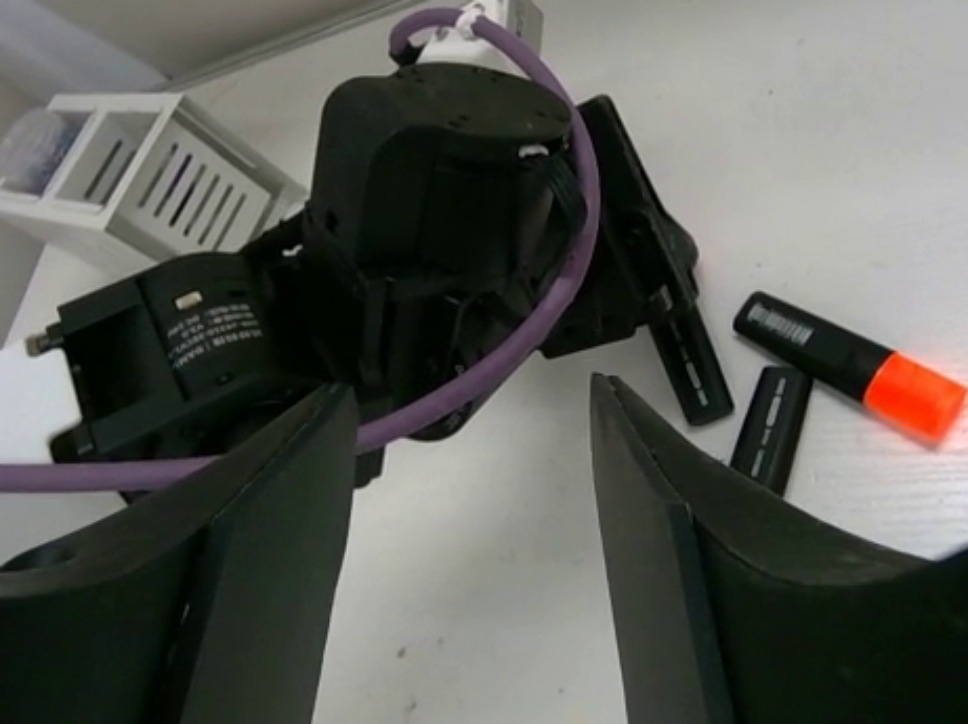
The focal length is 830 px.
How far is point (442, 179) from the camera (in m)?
0.229
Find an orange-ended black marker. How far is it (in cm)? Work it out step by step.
Position in the image: (901, 389)
Opposite edges: (741, 311), (953, 417)
Span in the image = √((953 - 741)² + (417 - 311)²) = 237 px
Physical span ≈ 10.3 cm
Distance from the camera = focal length × physical span / span in the image = 830 × 10.3 / 237 = 36.1 cm
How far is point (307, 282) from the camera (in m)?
0.269
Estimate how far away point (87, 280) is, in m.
0.759
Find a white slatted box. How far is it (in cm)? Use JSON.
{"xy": [154, 183], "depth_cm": 54.5}
